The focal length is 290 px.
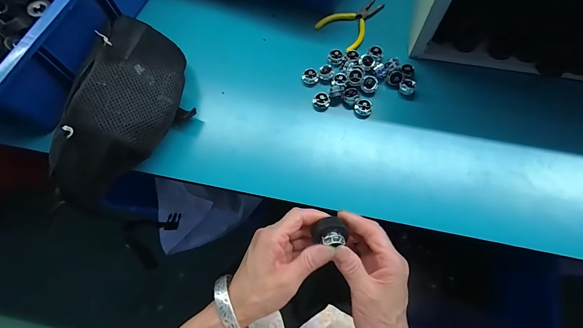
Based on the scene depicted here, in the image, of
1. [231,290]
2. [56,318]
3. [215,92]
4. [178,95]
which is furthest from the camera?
[56,318]

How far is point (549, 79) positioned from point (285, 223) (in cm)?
47.4

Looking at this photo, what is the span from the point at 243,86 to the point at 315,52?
13.0 centimetres

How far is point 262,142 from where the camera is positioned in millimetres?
437

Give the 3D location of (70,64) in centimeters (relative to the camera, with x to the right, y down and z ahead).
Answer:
(-32.0, -14.5, 42.9)

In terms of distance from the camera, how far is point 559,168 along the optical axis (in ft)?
1.296

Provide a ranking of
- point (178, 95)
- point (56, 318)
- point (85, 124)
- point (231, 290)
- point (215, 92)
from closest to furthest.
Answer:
point (231, 290)
point (85, 124)
point (178, 95)
point (215, 92)
point (56, 318)

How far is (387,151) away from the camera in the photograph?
1.367 feet

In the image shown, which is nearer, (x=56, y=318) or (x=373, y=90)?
(x=373, y=90)

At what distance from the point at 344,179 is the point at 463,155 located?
6.83 inches

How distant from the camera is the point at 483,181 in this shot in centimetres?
40.0

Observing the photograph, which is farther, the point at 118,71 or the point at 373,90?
the point at 373,90

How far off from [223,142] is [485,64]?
43.0 centimetres

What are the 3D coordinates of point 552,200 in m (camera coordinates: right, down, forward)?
(0.345, 0.048, 0.385)

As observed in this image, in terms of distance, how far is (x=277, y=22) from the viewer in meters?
0.512

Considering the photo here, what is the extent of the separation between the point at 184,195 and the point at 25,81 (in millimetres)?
424

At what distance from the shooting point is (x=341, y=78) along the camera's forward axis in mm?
448

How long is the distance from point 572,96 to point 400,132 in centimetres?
27.1

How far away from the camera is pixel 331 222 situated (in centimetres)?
30.7

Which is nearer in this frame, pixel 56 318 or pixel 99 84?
pixel 99 84

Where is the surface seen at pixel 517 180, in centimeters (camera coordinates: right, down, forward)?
(30.8, 2.2, 39.7)

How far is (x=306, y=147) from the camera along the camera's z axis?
433 mm

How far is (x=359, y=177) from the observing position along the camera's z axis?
0.406 meters
